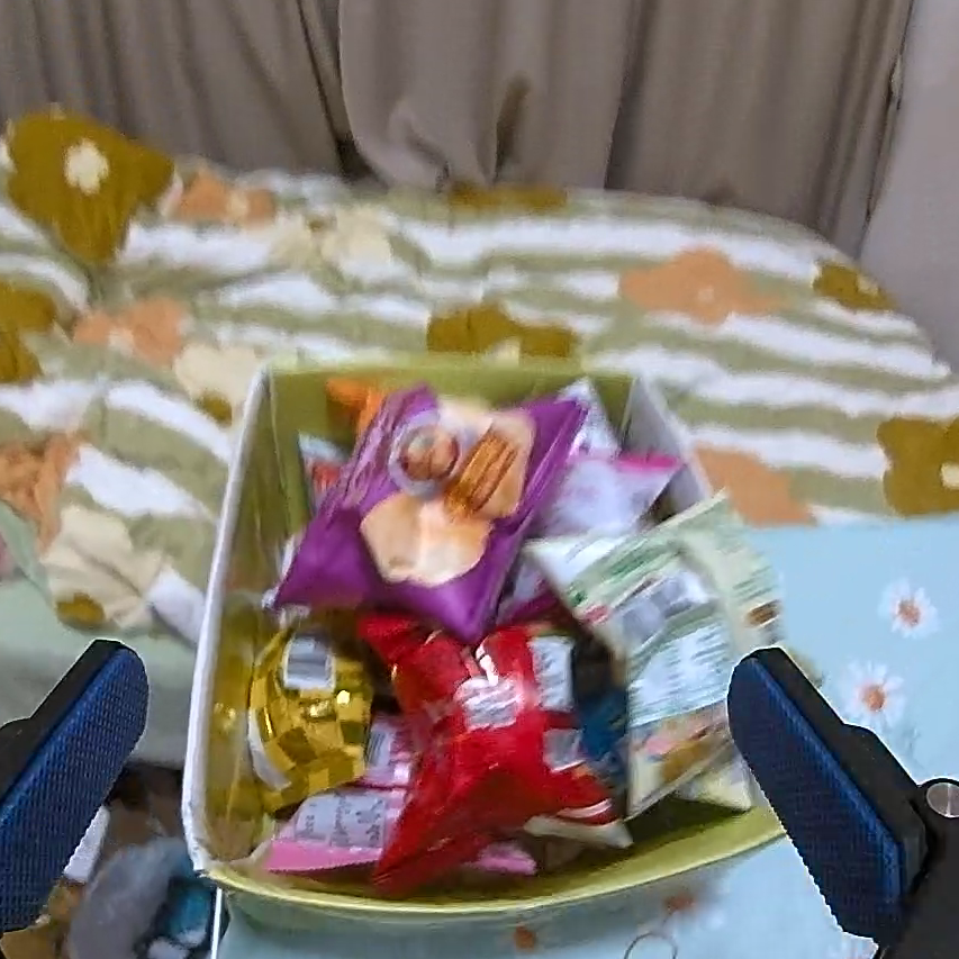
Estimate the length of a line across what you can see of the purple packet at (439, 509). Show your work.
Physical span ≈ 8.0 cm
Edges: (346, 463), (520, 549)
Span in the image = √((520 - 346)² + (549 - 463)²) = 194 px
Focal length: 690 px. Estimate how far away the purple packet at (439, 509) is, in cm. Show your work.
Distance = focal length × physical span / span in the image = 690 × 8.0 / 194 = 28.5 cm
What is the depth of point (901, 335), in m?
1.04
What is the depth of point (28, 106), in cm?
118.9
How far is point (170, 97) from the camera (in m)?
1.27
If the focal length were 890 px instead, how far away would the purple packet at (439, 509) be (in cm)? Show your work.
Distance = focal length × physical span / span in the image = 890 × 8.0 / 194 = 36.7 cm
